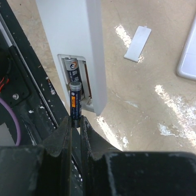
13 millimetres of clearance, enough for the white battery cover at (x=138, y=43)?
Nope.

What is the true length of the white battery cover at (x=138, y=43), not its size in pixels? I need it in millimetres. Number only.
64

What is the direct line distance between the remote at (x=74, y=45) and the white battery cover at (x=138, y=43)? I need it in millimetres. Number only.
223

